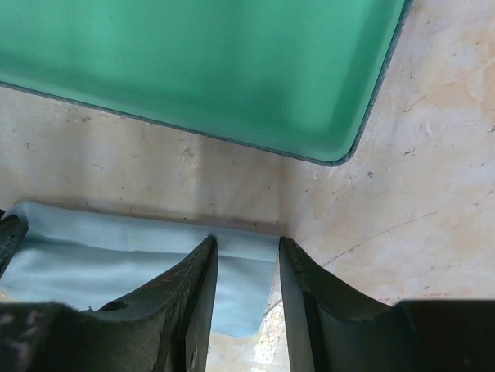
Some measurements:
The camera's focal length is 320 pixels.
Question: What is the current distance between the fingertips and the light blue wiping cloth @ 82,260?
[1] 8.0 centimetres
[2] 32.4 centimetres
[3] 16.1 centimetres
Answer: 1

